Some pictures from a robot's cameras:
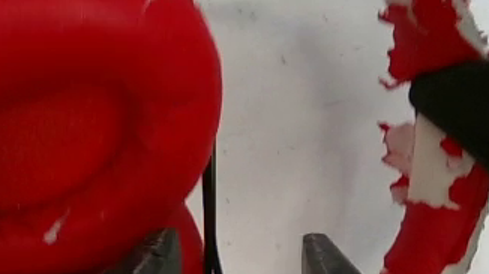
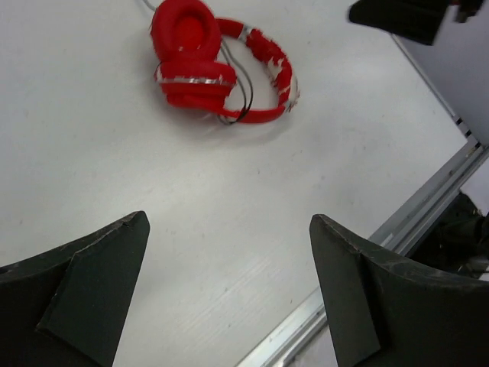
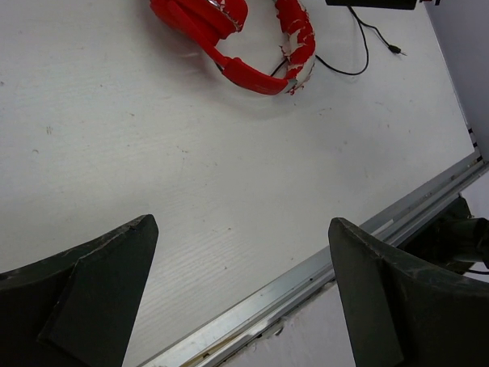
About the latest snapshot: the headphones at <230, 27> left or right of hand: left
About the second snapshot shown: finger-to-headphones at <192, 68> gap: 22.4 centimeters
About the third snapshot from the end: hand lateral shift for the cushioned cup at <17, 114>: left: 4.2 centimeters
